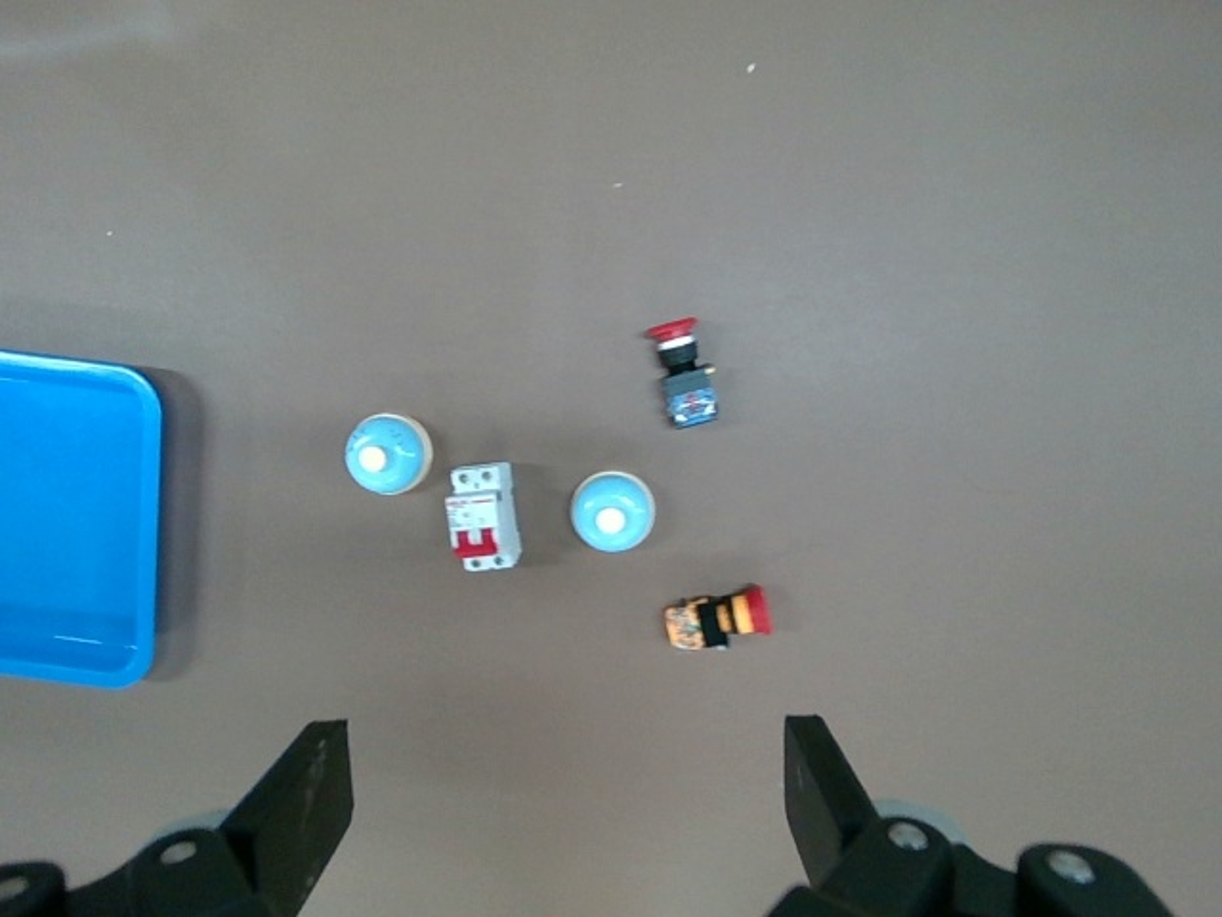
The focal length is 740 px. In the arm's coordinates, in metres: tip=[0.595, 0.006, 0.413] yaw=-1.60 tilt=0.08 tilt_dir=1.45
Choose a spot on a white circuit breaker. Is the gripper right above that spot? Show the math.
White circuit breaker: pixel (482, 516)
Spot straight below the gripper: (641, 481)
Gap right in the image ≈ -0.112 m
Gap up in the image ≈ -0.018 m
Image right, in the arm's axes = (cos(yaw), sin(yaw)) = (cos(-1.60), sin(-1.60)) = (-0.029, -1.000)
Image up, in the arm's axes = (-sin(yaw), cos(yaw)) = (1.000, -0.029)
Move = gap right × image right + gap up × image up = -0.112 × (-0.029, -1.000) + (-0.018) × (1.000, -0.029) = (-0.015, 0.113) m
New position = tip + move = (0.595, 0.006) + (-0.015, 0.113) = (0.580, 0.119) m
Distance to move = √((-0.015)² + 0.113²) = 0.114 m
Lined up (within 0.02 m)? 0.114 ≥ 0.02, so no
